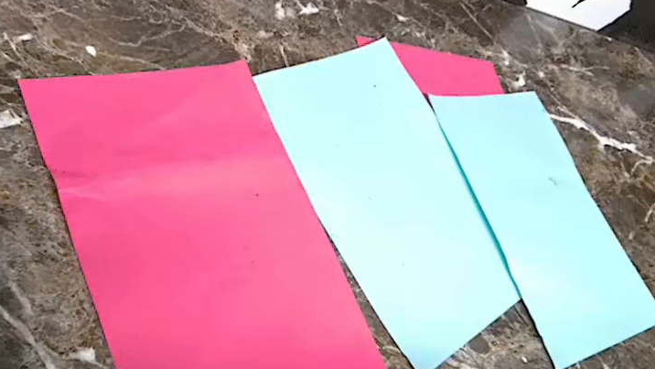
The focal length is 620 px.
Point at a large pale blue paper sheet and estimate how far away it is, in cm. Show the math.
Pixel: (352, 116)
Edges: (324, 59), (463, 345)
Span in the image = √((463 − 324)² + (345 − 59)²) = 318 px
True span ≈ 21.3 cm
Distance from the camera = focal length × true span / span in the image = 620 × 21.3 / 318 = 41.5 cm
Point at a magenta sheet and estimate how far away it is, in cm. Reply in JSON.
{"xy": [224, 299], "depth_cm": 32.9}
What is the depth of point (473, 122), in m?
0.499
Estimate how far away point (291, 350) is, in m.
0.334
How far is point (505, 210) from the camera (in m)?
0.468
